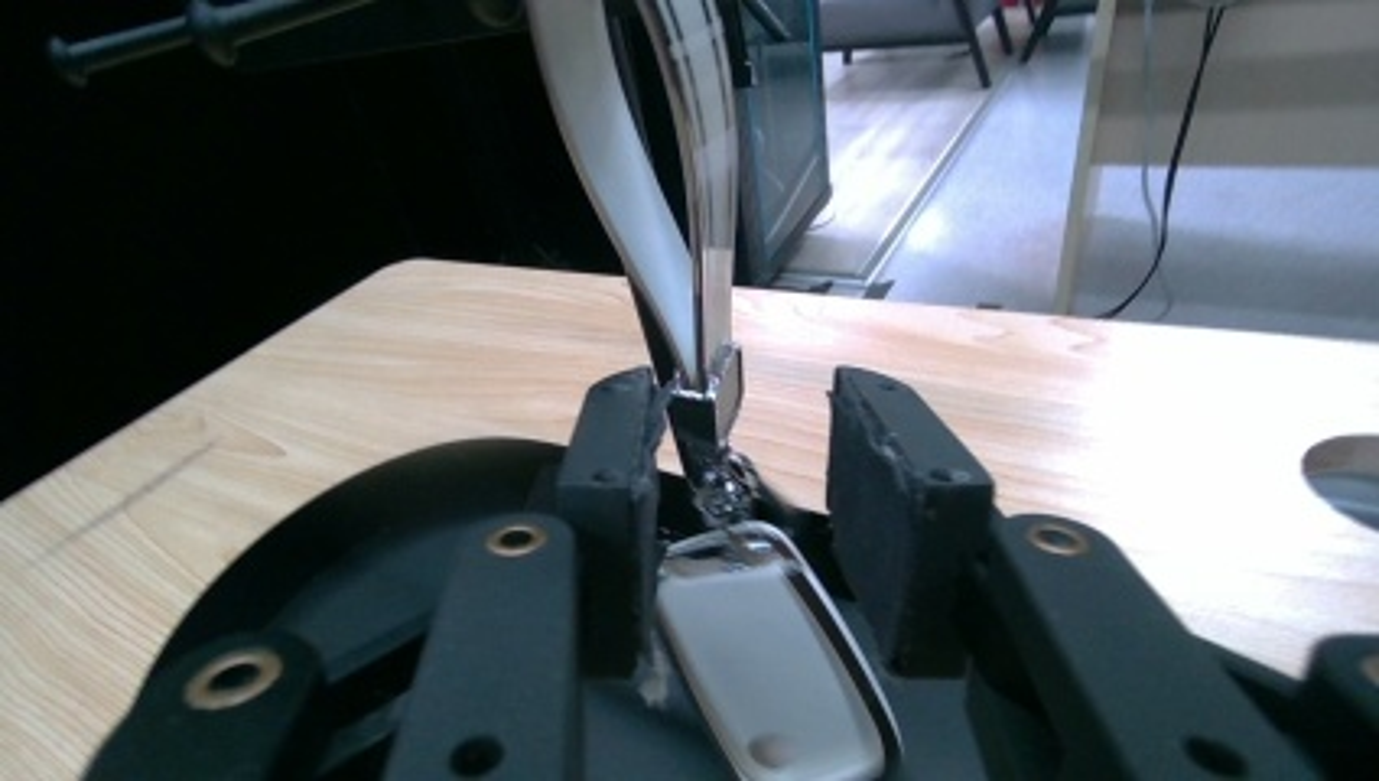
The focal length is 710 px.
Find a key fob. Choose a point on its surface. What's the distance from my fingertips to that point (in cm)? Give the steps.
Where the fingertips would meet: at (744, 431), depth ≈ 11.2 cm
Key fob: at (759, 639), depth ≈ 15.7 cm
Forward = object depth - fingertip depth = 15.7 - 11.2 = 4.5 cm
Right of the fingertips ≈ 0.7 cm
Down from the fingertips ≈ 4.9 cm
Total distance = sqrt(forward^2 + right^2 + down^2) = sqrt(4.5^2 + 0.7^2 + 4.9^2) = 6.7 cm
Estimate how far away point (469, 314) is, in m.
0.433
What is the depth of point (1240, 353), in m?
0.279
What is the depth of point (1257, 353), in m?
0.277
